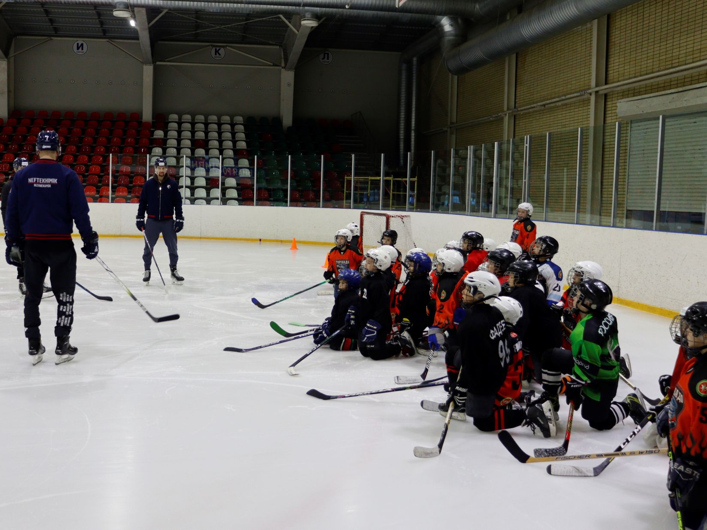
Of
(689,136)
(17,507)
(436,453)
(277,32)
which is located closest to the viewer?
(17,507)

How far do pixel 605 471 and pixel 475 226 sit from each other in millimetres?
9693

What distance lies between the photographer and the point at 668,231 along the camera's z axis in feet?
25.9

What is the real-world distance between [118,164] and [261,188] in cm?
369

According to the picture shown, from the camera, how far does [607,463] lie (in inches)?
124

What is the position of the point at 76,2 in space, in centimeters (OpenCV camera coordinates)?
(-675, -639, 1670)

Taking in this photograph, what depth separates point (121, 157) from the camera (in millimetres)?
17472

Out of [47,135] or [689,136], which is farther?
[689,136]

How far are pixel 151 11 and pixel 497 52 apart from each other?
10179 millimetres

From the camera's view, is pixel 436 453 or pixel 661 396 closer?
pixel 436 453

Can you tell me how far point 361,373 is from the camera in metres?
4.85

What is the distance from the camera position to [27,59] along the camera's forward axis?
22.0m

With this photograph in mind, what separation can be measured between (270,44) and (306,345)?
18688 mm

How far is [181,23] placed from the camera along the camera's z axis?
67.3 ft

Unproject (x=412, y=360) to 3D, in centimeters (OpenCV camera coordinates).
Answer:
(46, 74, 530)

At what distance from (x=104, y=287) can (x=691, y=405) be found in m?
7.54

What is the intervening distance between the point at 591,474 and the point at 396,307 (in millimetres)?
2819

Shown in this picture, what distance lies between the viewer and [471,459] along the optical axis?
327cm

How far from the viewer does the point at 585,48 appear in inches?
538

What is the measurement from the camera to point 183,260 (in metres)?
12.1

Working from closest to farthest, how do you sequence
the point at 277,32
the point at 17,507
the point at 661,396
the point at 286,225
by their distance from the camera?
1. the point at 17,507
2. the point at 661,396
3. the point at 286,225
4. the point at 277,32

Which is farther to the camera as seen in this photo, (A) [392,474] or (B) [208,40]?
(B) [208,40]

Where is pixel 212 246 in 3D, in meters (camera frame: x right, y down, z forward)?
(-3.17, -0.42, 15.51)
